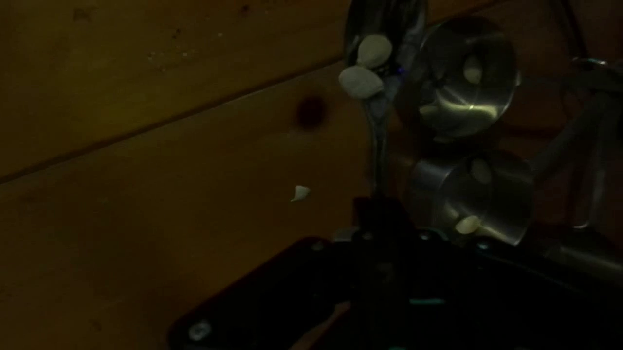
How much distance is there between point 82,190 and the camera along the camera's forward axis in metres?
0.175

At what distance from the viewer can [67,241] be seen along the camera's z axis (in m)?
0.178

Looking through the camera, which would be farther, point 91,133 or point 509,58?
point 509,58

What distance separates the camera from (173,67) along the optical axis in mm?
174

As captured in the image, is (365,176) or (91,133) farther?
(365,176)

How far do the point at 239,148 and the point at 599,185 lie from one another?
223 mm

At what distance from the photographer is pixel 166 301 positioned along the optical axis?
0.649 feet

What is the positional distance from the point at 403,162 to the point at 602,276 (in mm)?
135

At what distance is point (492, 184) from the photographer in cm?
23.6

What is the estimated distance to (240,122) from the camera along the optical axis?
0.188 meters

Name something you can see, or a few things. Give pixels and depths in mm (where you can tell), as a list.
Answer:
- pale chip (301,192): 206 mm
- metal spoon (379,141)

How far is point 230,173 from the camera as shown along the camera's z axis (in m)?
0.193

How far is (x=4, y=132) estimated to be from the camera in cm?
16.1

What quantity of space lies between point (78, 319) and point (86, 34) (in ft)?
0.468

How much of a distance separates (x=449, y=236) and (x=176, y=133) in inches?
7.05

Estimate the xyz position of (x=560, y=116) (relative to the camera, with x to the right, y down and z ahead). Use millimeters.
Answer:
(169, -41, 245)

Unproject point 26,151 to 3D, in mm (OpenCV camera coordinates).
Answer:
(-133, -12, 165)
